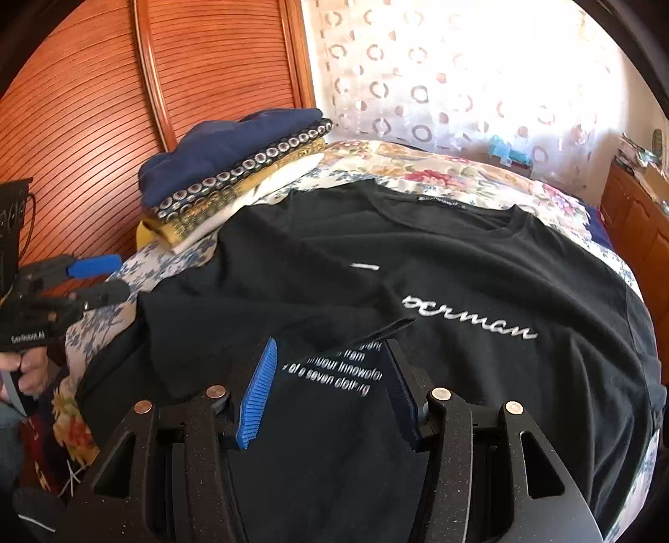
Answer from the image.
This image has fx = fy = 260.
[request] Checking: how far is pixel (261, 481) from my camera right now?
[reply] 0.108 metres
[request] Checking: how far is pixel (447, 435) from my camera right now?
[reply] 0.054 metres
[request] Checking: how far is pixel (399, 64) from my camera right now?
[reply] 1.334 metres
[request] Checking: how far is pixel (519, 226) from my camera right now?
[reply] 0.233 metres
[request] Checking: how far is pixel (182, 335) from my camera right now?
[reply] 0.165 metres
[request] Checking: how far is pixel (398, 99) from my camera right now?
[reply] 1.549 metres
